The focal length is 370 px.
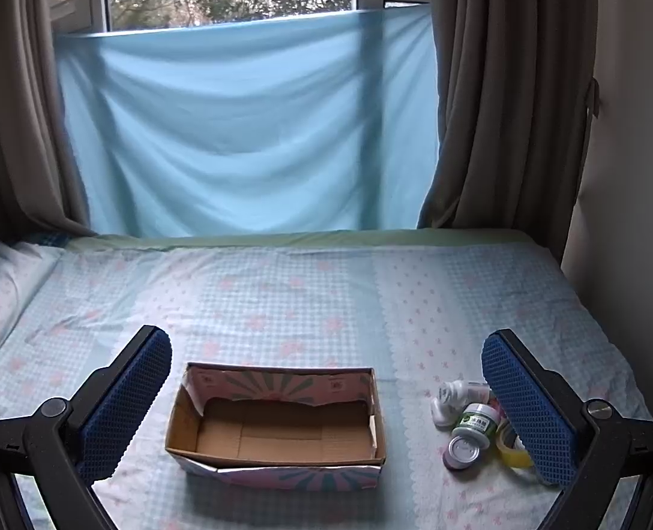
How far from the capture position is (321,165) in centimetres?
116.9

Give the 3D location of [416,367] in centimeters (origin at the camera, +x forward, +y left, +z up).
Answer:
(68.7, -17.2, -20.1)

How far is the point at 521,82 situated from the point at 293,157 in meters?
0.732

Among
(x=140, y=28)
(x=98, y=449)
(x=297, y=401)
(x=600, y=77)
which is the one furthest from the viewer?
(x=140, y=28)

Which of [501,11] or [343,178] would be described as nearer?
[501,11]

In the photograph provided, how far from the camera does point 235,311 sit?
32.44 inches

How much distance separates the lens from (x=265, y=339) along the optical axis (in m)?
0.760

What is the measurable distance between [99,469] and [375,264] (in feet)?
2.912

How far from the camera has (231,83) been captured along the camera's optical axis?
100.5 centimetres

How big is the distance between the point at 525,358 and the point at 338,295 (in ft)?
2.504

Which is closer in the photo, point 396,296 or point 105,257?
point 396,296

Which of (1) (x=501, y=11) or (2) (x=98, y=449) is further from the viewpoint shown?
(1) (x=501, y=11)

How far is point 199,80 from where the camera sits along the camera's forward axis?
3.257ft

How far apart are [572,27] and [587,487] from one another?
3.658ft

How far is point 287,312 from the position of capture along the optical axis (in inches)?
32.37

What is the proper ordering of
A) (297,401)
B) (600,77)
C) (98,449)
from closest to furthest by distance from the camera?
(98,449) < (297,401) < (600,77)

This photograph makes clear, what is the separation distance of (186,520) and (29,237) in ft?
3.585

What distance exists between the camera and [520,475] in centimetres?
47.8

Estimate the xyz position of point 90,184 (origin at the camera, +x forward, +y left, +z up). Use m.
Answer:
(1.199, 0.914, 0.289)

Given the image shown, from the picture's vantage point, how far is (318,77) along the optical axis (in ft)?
3.285

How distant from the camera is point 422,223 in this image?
114.4 cm

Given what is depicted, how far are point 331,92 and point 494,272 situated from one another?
701 millimetres

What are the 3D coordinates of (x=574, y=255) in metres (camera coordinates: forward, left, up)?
(1.001, -0.796, 0.012)
